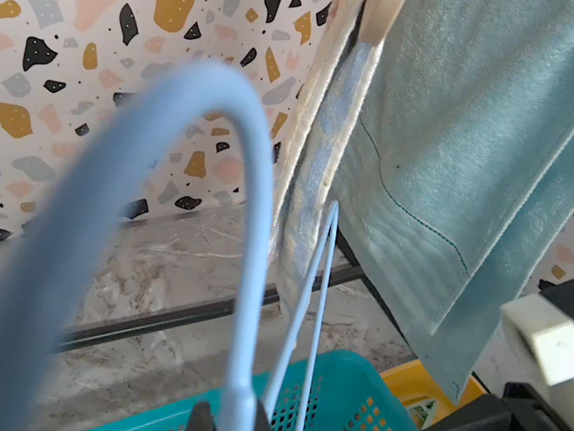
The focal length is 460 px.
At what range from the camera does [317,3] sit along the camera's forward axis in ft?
2.160

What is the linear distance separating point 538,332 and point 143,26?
50.4cm

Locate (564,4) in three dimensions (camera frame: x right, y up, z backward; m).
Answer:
(0.167, 0.123, -0.297)

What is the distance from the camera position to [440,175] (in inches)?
15.08

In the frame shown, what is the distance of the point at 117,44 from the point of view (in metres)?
0.536

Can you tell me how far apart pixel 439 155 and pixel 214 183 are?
1.556 ft

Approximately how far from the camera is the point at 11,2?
448 millimetres

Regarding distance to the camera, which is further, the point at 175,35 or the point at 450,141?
the point at 175,35

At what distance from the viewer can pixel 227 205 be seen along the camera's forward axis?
815 millimetres

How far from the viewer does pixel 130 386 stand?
0.547 metres

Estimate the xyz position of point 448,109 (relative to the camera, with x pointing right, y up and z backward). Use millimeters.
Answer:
(123, 79, -373)

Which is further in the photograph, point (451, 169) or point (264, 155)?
point (451, 169)

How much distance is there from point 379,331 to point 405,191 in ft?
1.131

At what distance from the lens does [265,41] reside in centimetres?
65.3

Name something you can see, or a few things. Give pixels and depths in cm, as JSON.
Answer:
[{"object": "light-blue terry towel", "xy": [490, 135], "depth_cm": 34.8}]

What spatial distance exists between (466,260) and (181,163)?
18.30 inches

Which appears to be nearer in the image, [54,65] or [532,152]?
[532,152]

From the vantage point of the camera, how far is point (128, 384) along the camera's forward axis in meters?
0.548
